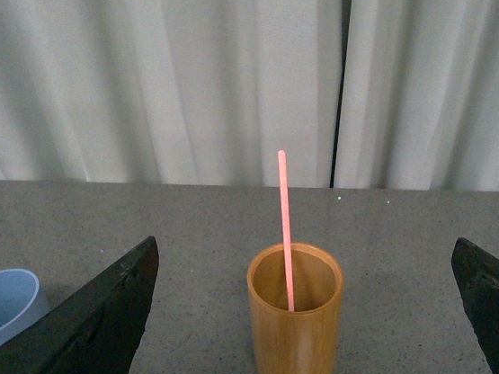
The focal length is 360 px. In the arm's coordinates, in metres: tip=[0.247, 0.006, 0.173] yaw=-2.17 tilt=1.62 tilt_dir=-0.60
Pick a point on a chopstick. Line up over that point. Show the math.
Chopstick: pixel (285, 225)
Going straight down, the gripper lands: below the image
Error right in the image ≈ 0.002 m
Error up in the image ≈ 0.178 m
Image right, in the arm's axes = (cos(yaw), sin(yaw)) = (cos(-2.17), sin(-2.17)) = (-0.564, -0.826)
Image up, in the arm's axes = (-sin(yaw), cos(yaw)) = (0.826, -0.564)
Move = error right × image right + error up × image up = 0.002 × (-0.564, -0.826) + 0.178 × (0.826, -0.564) = (0.146, -0.102) m
Goal = tip + move = (0.247, 0.006) + (0.146, -0.102) = (0.393, -0.096) m
Length of the move = √(0.146² + (-0.102)²) = 0.178 m
Lined up already (within 0.02 m)? 0.178 ≥ 0.02, so no
